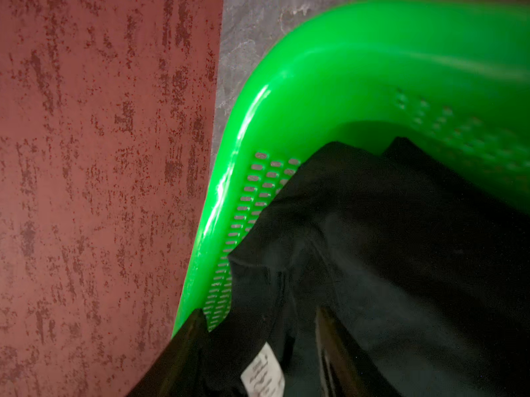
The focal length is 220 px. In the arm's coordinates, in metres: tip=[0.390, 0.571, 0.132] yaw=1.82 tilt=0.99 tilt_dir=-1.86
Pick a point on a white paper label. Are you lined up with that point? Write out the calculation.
White paper label: pixel (262, 375)
Where the gripper would land, going straight down: (331, 290)
Error right in the image ≈ -0.037 m
Error up in the image ≈ -0.059 m
Image right, in the arm's axes = (cos(yaw), sin(yaw)) = (cos(1.82), sin(1.82)) = (-0.247, 0.969)
Image up, in the arm's axes = (-sin(yaw), cos(yaw)) = (-0.969, -0.247)
Move = error right × image right + error up × image up = -0.037 × (-0.247, 0.969) + (-0.059) × (-0.969, -0.247) = (0.066, -0.021) m
New position = tip + move = (0.390, 0.571) + (0.066, -0.021) = (0.456, 0.550) m
Length of the move = √(0.066² + (-0.021)²) = 0.069 m
Lined up (within 0.02 m)? 0.069 ≥ 0.02, so no
